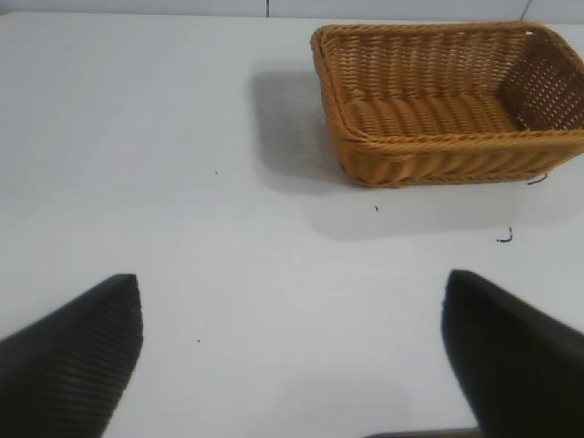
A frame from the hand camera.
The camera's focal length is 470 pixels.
range to pixel (507, 192)	19.2 in
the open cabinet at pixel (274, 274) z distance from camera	not visible
basket (x, y)	(452, 100)
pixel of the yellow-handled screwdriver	not in the image
pixel (449, 194) depth from viewpoint	18.8 in
